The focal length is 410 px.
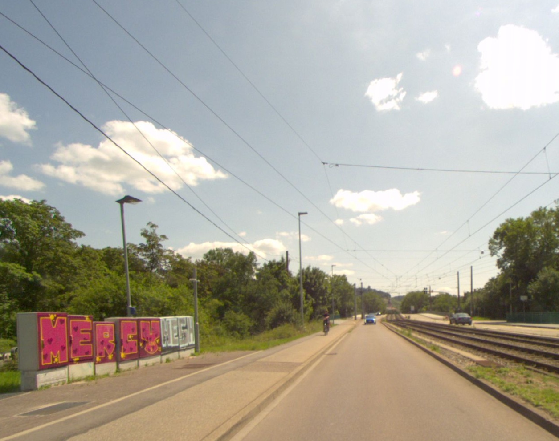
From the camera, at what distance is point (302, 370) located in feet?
35.5

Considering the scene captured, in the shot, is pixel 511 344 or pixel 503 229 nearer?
pixel 511 344

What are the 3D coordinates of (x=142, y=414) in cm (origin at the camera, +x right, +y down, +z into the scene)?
(-208, 300, 633)

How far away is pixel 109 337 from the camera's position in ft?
34.8

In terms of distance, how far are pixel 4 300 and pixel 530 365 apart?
4304 cm

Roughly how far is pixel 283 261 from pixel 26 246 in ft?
102

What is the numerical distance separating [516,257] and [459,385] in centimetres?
5714

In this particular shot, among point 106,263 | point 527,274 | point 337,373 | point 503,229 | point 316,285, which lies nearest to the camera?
point 337,373

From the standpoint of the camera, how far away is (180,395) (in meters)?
7.72

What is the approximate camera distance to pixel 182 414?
249 inches

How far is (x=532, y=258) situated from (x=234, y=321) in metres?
42.0

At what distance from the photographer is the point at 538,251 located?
166ft

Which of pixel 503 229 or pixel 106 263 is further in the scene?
pixel 106 263

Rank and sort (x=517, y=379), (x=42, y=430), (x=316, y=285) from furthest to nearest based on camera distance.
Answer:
(x=316, y=285) > (x=517, y=379) > (x=42, y=430)

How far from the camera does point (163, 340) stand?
1286 cm

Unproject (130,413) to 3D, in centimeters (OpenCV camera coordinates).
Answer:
(-230, 302, 648)

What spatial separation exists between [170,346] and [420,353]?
887cm

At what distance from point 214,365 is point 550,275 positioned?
46299 mm

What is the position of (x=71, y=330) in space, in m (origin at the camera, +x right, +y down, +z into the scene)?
(-4.29, 2.43, 9.46)

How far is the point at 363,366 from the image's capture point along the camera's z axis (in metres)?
12.1

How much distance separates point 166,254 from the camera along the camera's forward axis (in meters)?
36.7

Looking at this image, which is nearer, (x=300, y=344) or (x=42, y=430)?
(x=42, y=430)

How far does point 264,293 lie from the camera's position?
4584 centimetres
